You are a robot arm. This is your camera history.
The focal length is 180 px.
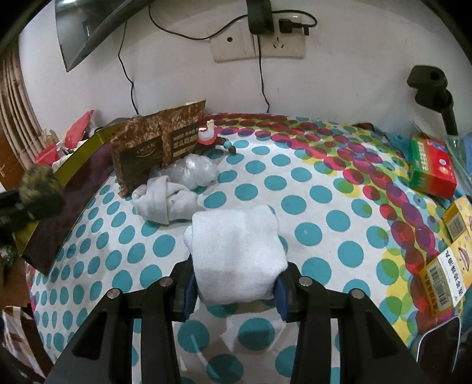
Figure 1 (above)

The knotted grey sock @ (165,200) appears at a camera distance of 0.16 m.
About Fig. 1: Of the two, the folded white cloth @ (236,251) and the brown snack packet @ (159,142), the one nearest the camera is the folded white cloth.
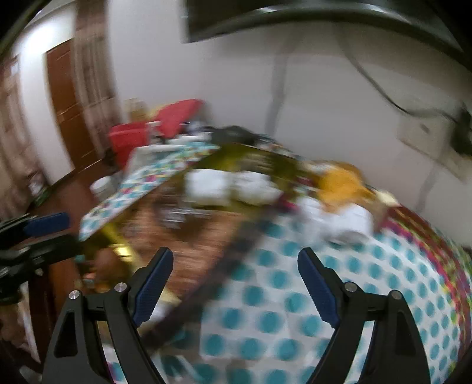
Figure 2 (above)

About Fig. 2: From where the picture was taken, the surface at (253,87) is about 0.41 m away.
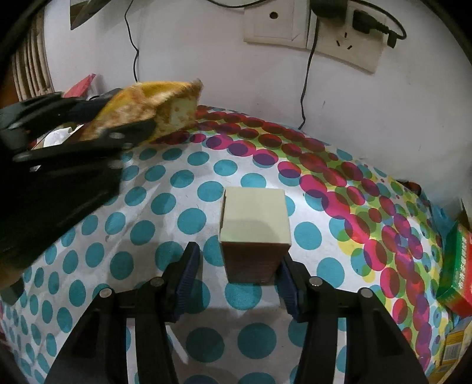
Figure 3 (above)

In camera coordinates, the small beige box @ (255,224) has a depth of 0.07 m.
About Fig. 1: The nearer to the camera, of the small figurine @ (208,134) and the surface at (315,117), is the small figurine @ (208,134).
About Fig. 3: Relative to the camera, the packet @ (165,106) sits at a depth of 0.12 m.
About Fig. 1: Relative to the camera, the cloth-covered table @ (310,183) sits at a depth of 0.18 m.
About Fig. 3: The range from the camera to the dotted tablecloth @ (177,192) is 0.16 m.
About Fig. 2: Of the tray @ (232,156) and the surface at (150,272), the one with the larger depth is the tray @ (232,156).
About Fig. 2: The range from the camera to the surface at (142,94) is 1.03 m.
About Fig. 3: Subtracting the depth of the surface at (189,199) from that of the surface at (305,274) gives -0.08 m.
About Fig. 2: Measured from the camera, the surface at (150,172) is 0.41 m away.
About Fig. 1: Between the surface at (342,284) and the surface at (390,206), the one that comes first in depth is the surface at (342,284).
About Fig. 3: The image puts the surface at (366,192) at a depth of 0.16 m.
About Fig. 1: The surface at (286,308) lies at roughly 0.06 m from the camera.
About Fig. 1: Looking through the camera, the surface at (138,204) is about 0.16 m away.
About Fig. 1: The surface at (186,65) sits 0.31 m from the camera.
